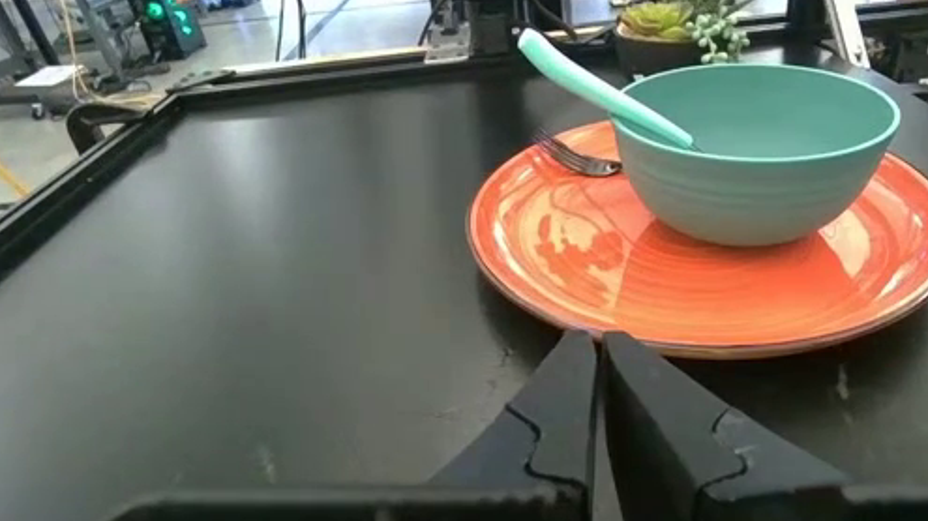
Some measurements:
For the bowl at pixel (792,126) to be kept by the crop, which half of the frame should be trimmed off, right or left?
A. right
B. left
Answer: B
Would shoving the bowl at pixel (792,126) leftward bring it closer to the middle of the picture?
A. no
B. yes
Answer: B
